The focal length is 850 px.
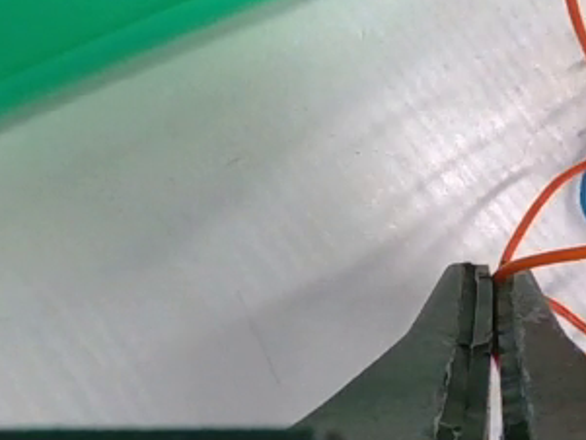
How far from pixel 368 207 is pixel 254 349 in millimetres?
42

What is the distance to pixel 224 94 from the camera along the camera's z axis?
201 millimetres

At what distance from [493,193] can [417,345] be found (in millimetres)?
104

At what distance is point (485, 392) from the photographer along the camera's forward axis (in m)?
0.10

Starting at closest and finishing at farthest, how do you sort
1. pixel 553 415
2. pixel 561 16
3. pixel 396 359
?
pixel 553 415
pixel 396 359
pixel 561 16

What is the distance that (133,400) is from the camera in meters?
0.21

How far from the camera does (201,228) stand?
0.666 ft

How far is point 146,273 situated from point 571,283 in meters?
0.10

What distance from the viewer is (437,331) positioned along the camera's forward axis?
0.352ft

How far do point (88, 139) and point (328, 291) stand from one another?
0.06 m

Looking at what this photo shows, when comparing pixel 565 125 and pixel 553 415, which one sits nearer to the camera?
pixel 553 415

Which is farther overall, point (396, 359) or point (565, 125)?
point (565, 125)

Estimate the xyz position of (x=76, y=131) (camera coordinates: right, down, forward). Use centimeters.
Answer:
(-4.6, -2.0, 20.3)

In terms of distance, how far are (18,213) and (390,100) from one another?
0.09 meters

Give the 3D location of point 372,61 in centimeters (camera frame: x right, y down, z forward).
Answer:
(1.9, -3.7, 19.9)

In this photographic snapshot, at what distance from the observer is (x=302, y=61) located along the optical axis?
200 millimetres

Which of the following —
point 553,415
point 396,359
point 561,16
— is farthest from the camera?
point 561,16

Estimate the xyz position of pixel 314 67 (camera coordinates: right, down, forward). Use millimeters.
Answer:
(5, -36, 200)

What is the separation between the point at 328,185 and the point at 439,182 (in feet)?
0.09

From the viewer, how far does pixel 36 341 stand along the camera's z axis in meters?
0.21

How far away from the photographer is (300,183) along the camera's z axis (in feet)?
0.66

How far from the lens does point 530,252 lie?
20.0 centimetres
